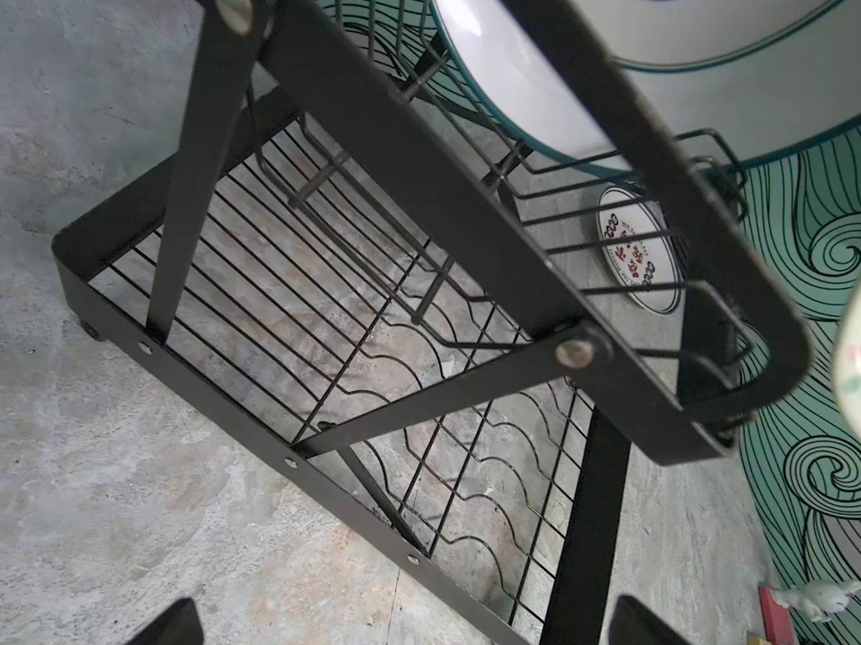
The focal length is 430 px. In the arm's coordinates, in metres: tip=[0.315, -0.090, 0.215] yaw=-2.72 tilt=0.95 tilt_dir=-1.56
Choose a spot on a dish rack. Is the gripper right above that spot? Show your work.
Dish rack: pixel (323, 273)
Spot straight below the gripper: (235, 575)
Gap right in the image ≈ 0.039 m
Gap up in the image ≈ 0.212 m
Image right, in the arm's axes = (cos(yaw), sin(yaw)) = (cos(-2.72), sin(-2.72)) = (-0.912, -0.409)
Image up, in the arm's axes = (-sin(yaw), cos(yaw)) = (0.409, -0.912)
Move = gap right × image right + gap up × image up = 0.039 × (-0.912, -0.409) + 0.212 × (0.409, -0.912) = (0.051, -0.209) m
Goal = tip + move = (0.315, -0.090) + (0.051, -0.209) = (0.366, -0.299) m
Distance to move = √(0.051² + (-0.209)²) = 0.215 m
Lined up (within 0.02 m)? 0.215 ≥ 0.02, so no
